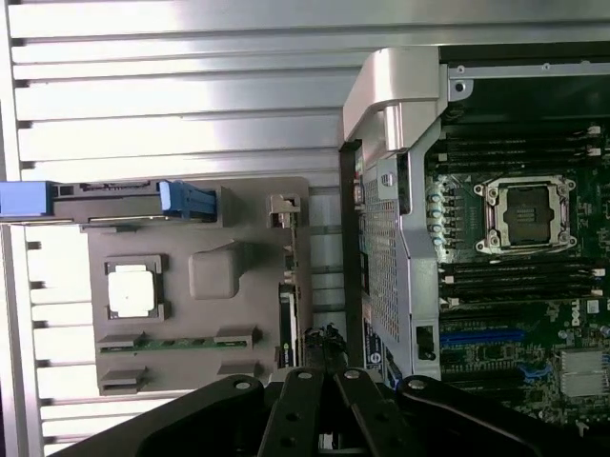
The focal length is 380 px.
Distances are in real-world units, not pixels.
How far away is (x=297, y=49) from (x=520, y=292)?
0.326m

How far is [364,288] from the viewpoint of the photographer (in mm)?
350

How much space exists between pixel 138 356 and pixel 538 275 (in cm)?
40.5

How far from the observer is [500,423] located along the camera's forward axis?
85mm

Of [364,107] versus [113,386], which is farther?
[113,386]

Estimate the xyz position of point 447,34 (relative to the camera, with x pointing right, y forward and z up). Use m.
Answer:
(0.143, 0.371, 0.198)

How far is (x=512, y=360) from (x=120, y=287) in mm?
391

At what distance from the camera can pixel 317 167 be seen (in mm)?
375

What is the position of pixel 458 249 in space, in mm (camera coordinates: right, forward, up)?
(151, 365, -17)

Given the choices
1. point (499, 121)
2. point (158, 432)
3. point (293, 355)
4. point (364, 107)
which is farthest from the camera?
point (499, 121)

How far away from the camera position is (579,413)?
0.377 m

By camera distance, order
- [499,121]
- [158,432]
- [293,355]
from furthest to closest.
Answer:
[499,121]
[293,355]
[158,432]

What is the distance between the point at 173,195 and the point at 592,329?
416 mm

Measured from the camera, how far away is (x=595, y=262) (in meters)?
0.361

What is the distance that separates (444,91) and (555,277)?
10.29 inches

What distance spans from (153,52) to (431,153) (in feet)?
0.949

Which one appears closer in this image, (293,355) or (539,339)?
(293,355)

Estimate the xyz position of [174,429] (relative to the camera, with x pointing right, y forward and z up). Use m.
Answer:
(-0.029, 0.084, -0.045)

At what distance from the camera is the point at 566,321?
372 mm

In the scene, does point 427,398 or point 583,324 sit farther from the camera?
point 583,324

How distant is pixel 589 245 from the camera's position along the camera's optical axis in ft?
1.215

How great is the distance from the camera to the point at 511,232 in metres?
0.365

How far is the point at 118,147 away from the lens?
371 millimetres
